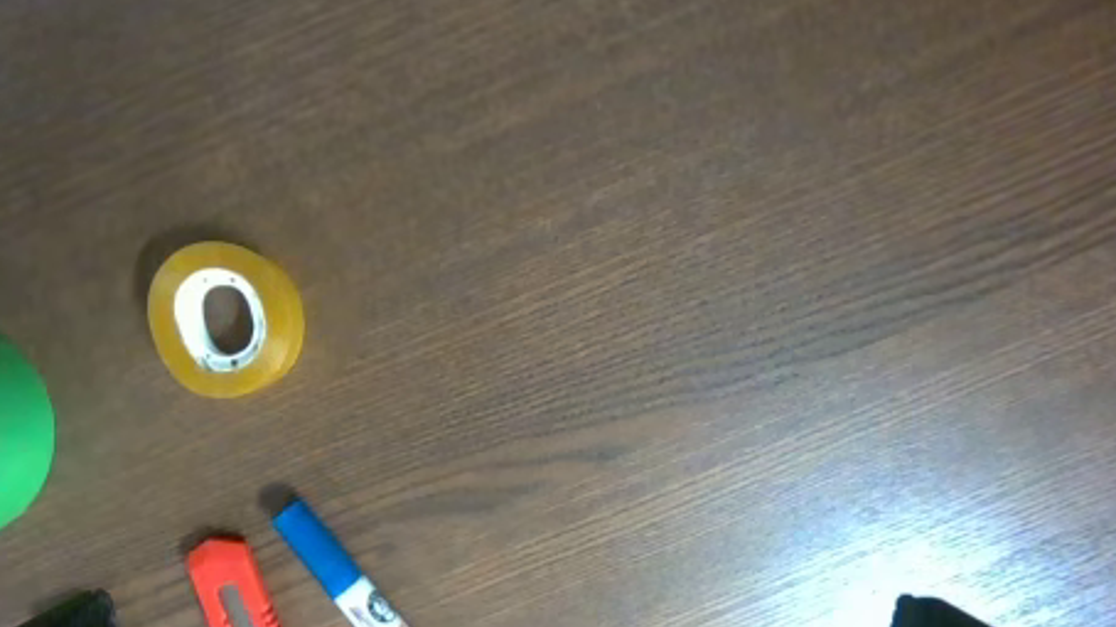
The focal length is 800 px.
<question>To hide the yellow tape roll, which half of the photo should you cover, the left or right? Answer in JSON.</question>
<answer>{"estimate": "left"}</answer>
<question>Someone directly in front of the camera, looking back at it, wants to face the yellow tape roll. Should they turn right or left? Answer in JSON.</question>
<answer>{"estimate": "right"}</answer>
